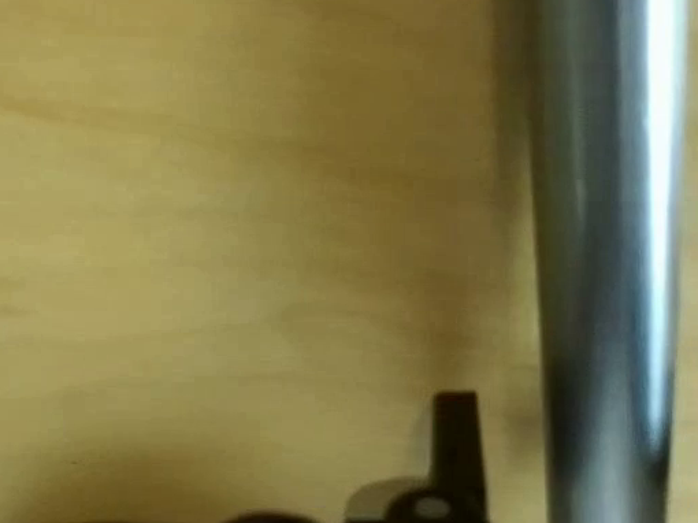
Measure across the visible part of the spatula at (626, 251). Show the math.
Physical span ≈ 2.0 cm
Endpoints: (537, 251), (676, 251)
Span in pixels = 676 − 537 = 139 px
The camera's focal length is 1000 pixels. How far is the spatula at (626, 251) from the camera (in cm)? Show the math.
Depth = focal length × physical span / span in pixels = 1000 × 2.0 / 139 = 14.4 cm
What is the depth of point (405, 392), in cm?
17.6
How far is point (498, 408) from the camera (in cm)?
18.1
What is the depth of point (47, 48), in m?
0.141
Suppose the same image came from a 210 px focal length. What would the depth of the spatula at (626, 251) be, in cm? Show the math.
Depth = focal length × physical span / span in pixels = 210 × 2.0 / 139 = 3.0 cm
